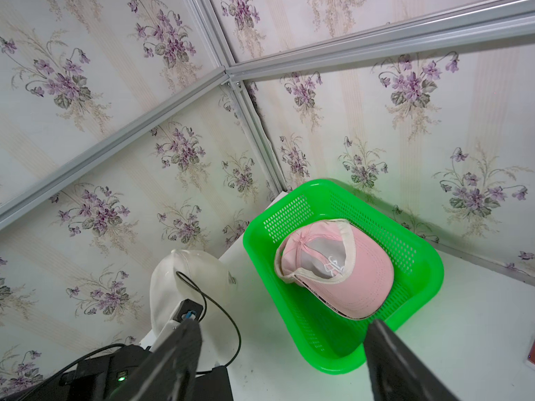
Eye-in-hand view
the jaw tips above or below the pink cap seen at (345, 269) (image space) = below
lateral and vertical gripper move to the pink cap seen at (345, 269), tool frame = right: 14.3 centimeters and down: 26.3 centimeters
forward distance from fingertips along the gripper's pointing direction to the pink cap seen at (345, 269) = 32.4 centimeters
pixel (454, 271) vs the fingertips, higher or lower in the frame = higher
